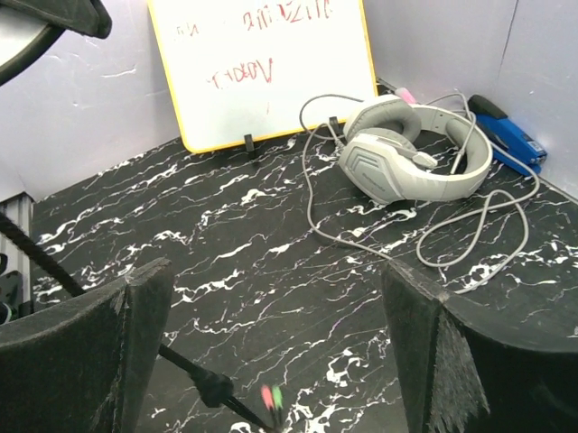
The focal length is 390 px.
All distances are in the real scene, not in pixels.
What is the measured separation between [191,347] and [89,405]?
0.405 metres

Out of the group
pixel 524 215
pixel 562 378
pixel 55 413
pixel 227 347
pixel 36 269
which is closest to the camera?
pixel 562 378

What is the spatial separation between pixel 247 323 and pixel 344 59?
461mm

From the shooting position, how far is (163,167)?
28.92 inches

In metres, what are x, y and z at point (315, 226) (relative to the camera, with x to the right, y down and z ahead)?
(0.038, 0.015, 0.560)

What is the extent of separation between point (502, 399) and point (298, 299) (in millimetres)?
428

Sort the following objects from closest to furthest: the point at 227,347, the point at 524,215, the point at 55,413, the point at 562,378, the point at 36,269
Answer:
the point at 562,378, the point at 55,413, the point at 227,347, the point at 524,215, the point at 36,269

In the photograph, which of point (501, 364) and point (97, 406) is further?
point (97, 406)

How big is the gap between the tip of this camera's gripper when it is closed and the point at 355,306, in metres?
0.338

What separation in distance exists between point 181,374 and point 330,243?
0.247 m

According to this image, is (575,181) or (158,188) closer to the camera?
(575,181)

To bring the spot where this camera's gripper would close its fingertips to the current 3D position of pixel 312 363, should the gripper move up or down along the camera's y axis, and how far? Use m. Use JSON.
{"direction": "down", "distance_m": 0.142}

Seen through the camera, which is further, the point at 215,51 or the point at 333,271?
the point at 215,51

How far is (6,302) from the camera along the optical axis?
0.559 m

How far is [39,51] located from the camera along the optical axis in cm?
22.4

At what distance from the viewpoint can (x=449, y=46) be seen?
0.622 metres

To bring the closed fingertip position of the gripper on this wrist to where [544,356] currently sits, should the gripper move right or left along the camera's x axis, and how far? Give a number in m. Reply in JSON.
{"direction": "right", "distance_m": 0.041}

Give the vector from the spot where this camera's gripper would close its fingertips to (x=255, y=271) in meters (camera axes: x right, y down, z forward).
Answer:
(-0.040, 0.054, 0.379)

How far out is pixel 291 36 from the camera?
0.659 m

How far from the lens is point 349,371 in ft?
1.354

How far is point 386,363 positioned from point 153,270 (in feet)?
1.133

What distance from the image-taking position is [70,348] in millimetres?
81

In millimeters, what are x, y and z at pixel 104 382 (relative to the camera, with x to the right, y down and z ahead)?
(-45, 41, 95)

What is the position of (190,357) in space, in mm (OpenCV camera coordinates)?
(-116, 167, 461)

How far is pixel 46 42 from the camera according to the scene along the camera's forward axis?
22.4cm

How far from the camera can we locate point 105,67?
68.8 cm

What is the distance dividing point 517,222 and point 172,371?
0.466m
